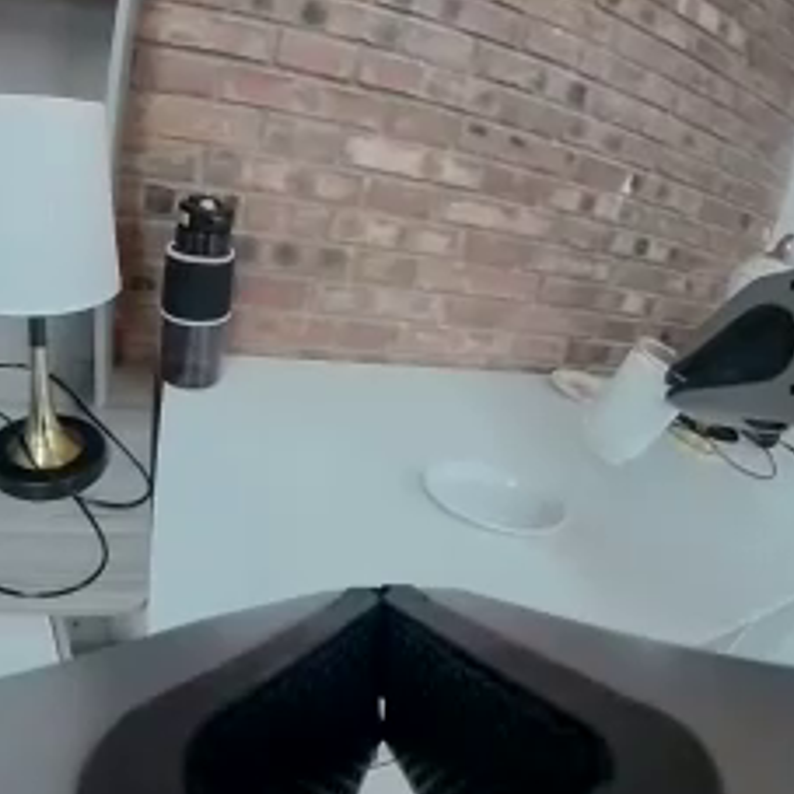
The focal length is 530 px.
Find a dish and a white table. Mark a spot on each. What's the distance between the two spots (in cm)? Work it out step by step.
Dish: at (498, 494), depth ≈ 62.4 cm
White table: at (313, 445), depth ≈ 64.3 cm
Gap across the image ≈ 23.5 cm
Depth gap = 64.3 − 62.4 = 1.9 cm
Total distance = √(gap across the image² + depth gap²) = √(23.5² + 1.9²) = 23.6 cm
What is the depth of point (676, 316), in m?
1.114
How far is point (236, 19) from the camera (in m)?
0.625
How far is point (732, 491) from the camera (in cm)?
74.1
